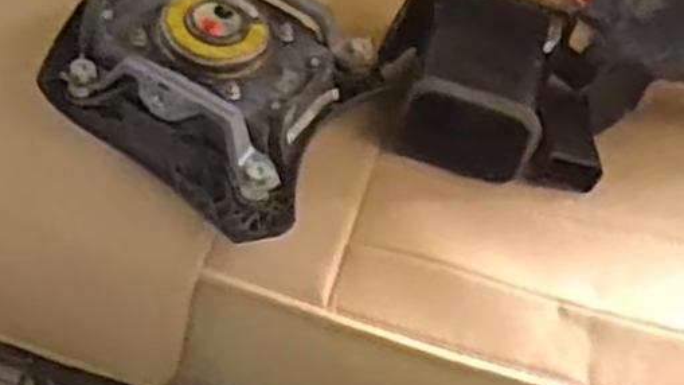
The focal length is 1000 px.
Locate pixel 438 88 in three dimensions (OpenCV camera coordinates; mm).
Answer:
(62, -67, 645)

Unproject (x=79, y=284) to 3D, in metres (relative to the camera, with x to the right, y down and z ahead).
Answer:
(-0.167, 0.059, 0.628)

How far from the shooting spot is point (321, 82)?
0.621m

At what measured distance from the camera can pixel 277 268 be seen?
1.982ft

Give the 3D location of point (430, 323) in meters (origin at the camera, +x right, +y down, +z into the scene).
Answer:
(0.053, 0.078, 0.599)

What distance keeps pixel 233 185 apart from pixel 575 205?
235 millimetres

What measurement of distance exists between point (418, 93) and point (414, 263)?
0.375 feet

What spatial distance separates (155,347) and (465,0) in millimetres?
310

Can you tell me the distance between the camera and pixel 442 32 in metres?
0.684

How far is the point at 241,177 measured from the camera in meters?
0.575

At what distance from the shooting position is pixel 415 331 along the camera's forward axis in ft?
1.965

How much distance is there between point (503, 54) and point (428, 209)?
0.117 metres

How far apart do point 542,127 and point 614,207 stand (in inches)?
2.97

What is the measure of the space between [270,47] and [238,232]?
12.1 centimetres

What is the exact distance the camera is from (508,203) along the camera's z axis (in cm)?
66.3

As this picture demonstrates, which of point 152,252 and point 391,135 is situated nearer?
point 152,252

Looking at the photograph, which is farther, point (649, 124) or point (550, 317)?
point (649, 124)

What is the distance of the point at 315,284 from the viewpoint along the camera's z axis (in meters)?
0.602

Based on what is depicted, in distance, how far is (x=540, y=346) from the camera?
1.943 ft

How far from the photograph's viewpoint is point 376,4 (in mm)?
817

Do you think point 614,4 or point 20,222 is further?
point 614,4
